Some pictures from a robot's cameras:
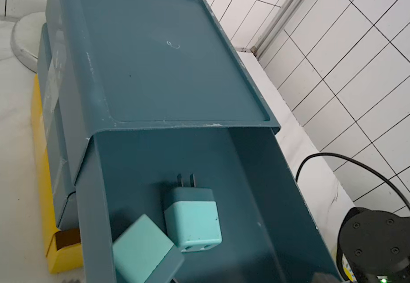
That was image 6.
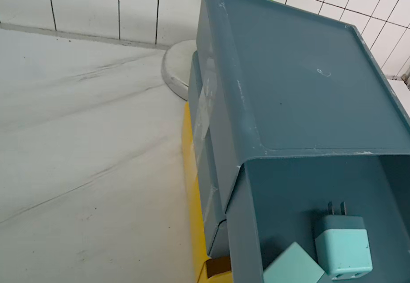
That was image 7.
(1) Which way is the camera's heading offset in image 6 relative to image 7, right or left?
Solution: Right
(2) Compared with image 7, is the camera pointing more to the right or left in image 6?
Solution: Right
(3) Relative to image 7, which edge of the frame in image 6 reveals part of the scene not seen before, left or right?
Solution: Right
